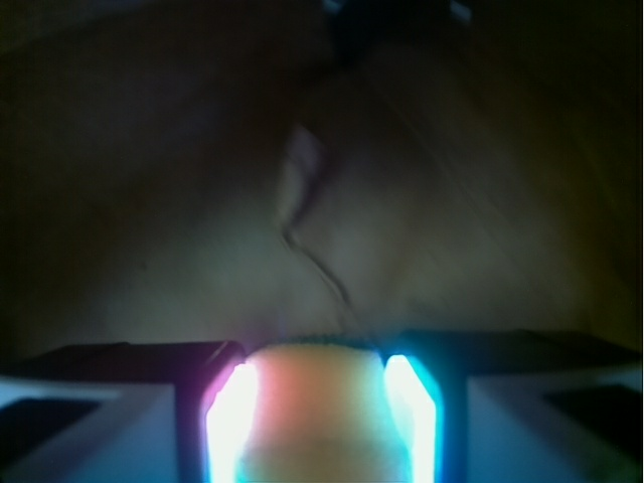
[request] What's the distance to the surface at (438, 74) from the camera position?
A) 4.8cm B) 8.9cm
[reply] B)
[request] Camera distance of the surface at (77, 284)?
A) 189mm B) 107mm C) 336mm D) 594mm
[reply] B)
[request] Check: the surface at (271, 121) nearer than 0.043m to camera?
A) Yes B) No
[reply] B)
